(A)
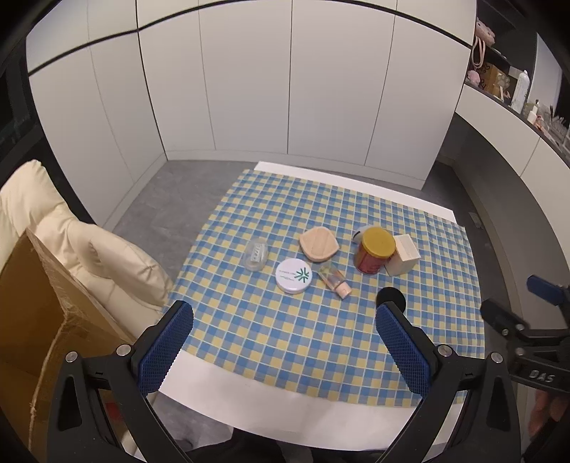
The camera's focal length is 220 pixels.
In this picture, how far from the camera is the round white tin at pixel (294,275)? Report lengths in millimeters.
326 millimeters
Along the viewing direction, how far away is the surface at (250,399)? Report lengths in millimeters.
229 millimeters
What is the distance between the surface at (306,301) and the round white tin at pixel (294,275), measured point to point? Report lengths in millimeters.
43 millimeters
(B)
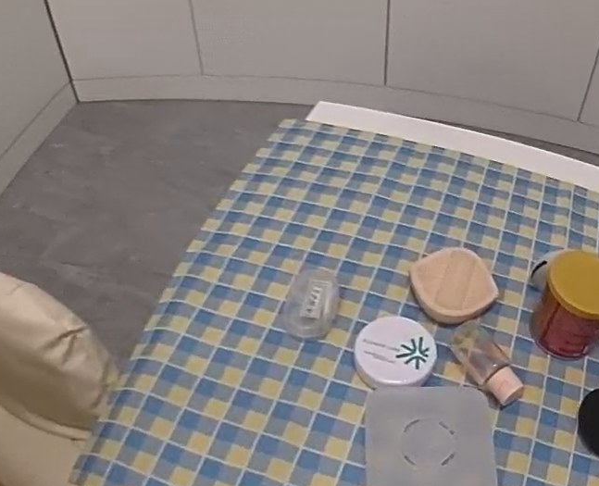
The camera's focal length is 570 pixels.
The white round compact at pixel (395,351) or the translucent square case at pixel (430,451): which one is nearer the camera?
the translucent square case
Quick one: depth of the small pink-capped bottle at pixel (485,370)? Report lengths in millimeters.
362 millimeters
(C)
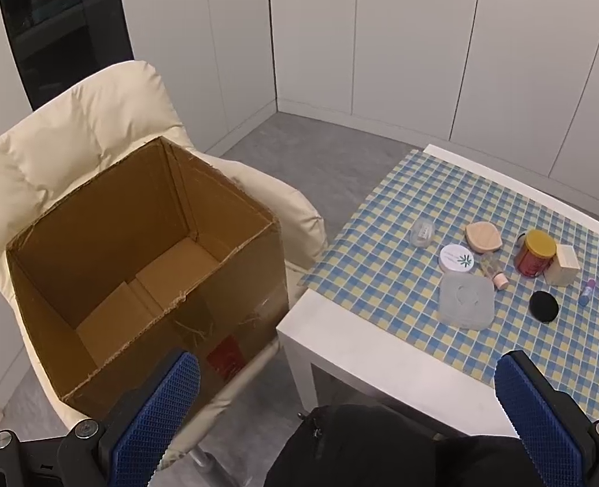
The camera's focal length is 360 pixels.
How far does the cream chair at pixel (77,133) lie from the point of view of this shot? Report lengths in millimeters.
565 millimeters
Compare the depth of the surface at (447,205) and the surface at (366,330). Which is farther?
the surface at (447,205)
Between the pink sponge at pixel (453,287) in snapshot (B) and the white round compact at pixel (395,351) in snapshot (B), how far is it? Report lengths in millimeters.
72 millimeters
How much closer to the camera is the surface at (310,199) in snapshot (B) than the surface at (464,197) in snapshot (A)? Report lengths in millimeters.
726 millimeters
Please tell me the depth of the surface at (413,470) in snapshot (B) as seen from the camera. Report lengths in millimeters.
305 millimeters
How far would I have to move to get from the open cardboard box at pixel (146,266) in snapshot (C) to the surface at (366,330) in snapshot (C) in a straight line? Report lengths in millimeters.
400 millimeters
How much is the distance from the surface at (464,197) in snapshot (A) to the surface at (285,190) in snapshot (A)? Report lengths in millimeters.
1607 millimeters
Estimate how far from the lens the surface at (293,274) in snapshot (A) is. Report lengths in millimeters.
327 millimeters
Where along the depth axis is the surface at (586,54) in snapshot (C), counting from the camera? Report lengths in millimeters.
794 millimeters
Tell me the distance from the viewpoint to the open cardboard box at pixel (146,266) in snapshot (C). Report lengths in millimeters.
601 millimeters
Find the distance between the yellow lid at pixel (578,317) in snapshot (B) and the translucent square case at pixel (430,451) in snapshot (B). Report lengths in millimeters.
138 millimeters
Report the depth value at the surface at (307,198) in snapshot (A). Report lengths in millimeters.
453 millimeters
